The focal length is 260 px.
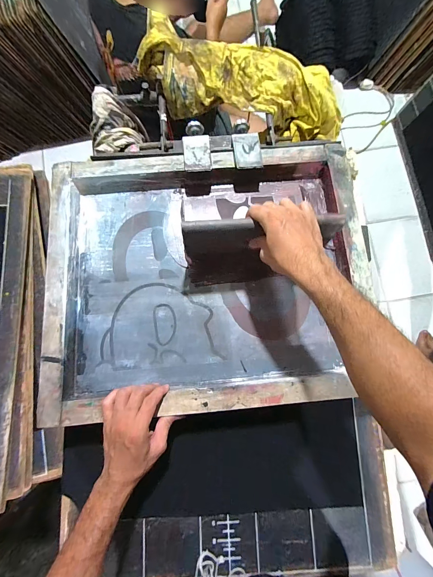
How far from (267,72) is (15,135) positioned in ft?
4.736

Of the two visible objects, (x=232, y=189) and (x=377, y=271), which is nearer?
(x=232, y=189)

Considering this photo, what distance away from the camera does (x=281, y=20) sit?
145.7 cm

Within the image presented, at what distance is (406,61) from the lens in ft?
4.331

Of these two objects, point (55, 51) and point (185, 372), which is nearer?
point (185, 372)

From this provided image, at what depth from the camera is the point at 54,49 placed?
1.007 metres

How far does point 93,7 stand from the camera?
0.903 metres

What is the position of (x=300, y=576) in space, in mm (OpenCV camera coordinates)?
(147, 502, 457)

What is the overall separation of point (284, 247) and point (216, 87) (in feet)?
1.461

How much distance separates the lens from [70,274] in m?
0.479

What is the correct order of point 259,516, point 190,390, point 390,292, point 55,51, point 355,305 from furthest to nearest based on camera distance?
point 390,292, point 55,51, point 259,516, point 190,390, point 355,305

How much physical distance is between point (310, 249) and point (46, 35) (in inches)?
51.26

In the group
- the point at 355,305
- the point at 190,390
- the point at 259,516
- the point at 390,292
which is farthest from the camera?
the point at 390,292

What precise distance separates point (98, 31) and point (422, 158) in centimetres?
152.5

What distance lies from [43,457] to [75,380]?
0.313 metres

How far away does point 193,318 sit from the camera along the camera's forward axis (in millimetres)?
490

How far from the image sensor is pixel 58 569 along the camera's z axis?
305 mm

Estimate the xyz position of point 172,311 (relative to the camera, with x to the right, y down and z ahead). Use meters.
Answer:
(-0.082, 0.042, 0.492)

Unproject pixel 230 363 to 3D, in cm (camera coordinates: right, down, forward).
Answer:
(2.4, 13.6, 47.5)

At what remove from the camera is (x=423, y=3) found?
1147 millimetres

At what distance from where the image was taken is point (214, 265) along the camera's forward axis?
0.495m

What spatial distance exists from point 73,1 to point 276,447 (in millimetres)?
1769

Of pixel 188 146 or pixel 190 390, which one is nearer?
pixel 190 390
